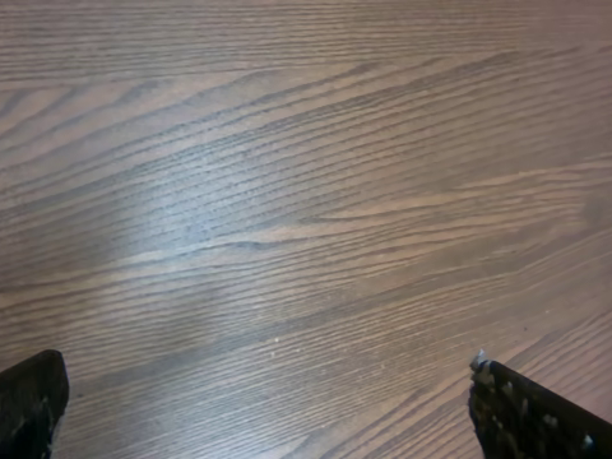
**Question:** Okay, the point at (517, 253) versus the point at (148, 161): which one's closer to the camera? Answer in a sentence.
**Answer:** Comparing the point at (517, 253) with the point at (148, 161), the nearer to the camera is the point at (148, 161).

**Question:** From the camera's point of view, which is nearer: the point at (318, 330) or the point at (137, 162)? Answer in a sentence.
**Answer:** Looking at the point at (318, 330) and the point at (137, 162), what sits nearer the lens is the point at (137, 162).

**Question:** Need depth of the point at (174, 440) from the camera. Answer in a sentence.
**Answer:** In camera coordinates, the point at (174, 440) has a depth of 281 millimetres.

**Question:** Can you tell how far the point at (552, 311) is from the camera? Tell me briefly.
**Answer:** The depth of the point at (552, 311) is 433 millimetres.

